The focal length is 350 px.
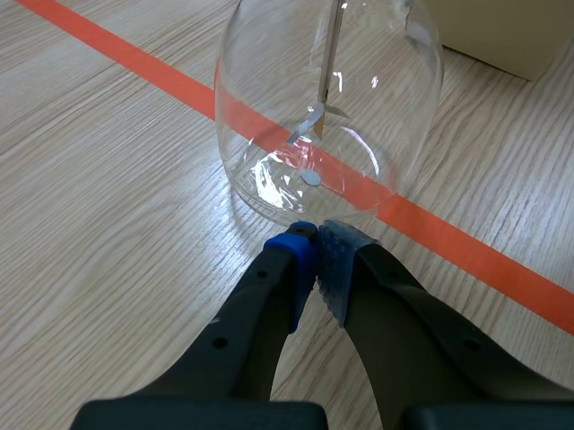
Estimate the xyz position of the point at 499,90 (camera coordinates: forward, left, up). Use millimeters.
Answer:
(234, -140, 89)

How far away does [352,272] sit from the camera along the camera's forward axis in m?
0.103

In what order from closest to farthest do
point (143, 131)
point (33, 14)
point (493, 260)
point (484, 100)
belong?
point (493, 260), point (143, 131), point (484, 100), point (33, 14)

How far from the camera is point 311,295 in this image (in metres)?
0.157

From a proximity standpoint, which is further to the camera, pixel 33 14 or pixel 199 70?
pixel 33 14

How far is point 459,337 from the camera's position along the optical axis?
0.068 metres

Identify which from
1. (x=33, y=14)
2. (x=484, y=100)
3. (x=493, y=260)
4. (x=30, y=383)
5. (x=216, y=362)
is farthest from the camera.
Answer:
(x=33, y=14)

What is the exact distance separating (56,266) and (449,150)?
0.216 metres

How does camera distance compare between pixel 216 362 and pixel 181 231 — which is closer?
pixel 216 362

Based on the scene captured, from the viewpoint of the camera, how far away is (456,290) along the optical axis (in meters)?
0.161

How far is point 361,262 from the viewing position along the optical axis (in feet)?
0.325

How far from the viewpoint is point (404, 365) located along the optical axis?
0.080 m

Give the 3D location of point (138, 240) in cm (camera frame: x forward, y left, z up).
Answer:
(17.0, 7.3, -0.9)

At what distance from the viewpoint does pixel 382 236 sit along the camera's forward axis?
0.574ft

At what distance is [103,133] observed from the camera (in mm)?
204

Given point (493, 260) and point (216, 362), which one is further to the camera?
point (493, 260)

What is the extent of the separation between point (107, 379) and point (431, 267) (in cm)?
14.8

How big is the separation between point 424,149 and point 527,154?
61 mm

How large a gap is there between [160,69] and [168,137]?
0.210 feet

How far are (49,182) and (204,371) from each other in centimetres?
17.6

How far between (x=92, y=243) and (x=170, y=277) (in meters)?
0.043

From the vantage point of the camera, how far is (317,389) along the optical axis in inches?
5.47

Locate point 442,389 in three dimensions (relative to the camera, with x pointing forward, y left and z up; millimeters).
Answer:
(65, -28, -31)
